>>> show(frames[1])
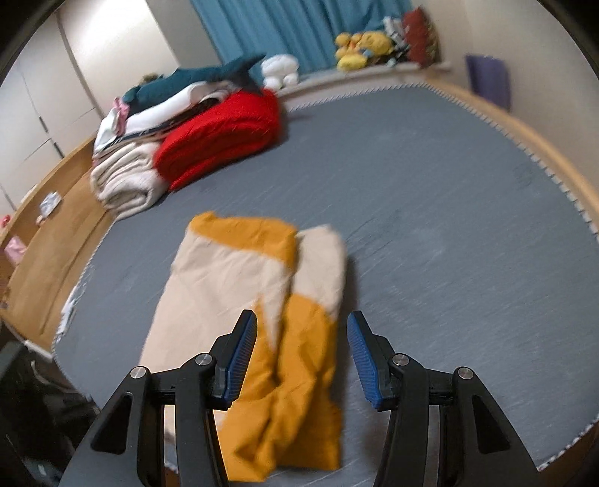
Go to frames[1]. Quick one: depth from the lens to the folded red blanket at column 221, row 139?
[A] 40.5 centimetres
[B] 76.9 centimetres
B
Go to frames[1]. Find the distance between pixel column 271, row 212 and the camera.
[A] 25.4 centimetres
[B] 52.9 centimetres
B
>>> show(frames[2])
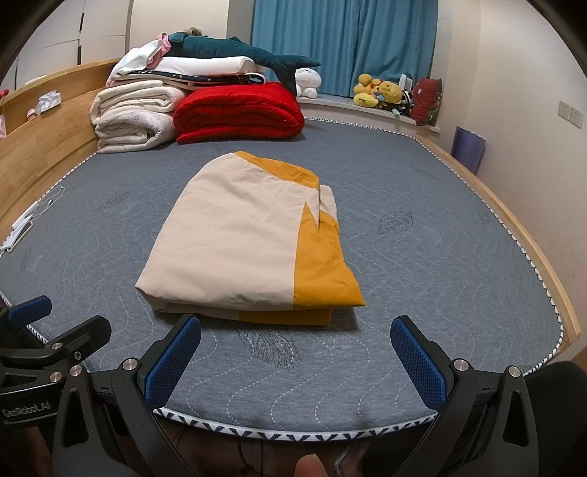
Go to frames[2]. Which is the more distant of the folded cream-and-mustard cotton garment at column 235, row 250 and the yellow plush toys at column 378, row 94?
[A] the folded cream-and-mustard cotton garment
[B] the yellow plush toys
B
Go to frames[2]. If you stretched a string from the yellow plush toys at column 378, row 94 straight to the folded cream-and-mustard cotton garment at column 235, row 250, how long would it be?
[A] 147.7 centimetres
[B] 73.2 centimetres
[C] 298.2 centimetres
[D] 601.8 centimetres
A
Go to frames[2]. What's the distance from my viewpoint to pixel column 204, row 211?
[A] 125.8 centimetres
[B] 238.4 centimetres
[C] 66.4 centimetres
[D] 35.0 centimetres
D
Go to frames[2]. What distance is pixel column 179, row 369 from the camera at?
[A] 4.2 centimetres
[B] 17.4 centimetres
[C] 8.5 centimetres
C
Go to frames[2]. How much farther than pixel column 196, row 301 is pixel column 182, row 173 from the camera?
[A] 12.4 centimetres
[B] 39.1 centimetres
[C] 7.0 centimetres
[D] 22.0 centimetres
B
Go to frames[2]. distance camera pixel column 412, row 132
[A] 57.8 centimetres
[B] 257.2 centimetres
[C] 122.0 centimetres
C
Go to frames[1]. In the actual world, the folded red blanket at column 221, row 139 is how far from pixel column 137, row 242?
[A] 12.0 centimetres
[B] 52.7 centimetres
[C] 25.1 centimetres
B
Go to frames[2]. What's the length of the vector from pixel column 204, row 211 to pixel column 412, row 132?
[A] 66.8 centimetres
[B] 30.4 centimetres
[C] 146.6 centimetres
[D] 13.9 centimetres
C
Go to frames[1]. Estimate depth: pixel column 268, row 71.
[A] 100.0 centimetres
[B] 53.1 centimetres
A
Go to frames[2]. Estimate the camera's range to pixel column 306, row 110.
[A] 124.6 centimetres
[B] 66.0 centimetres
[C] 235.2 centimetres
A
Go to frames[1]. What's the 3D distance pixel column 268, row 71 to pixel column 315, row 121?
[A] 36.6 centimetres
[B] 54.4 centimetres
B
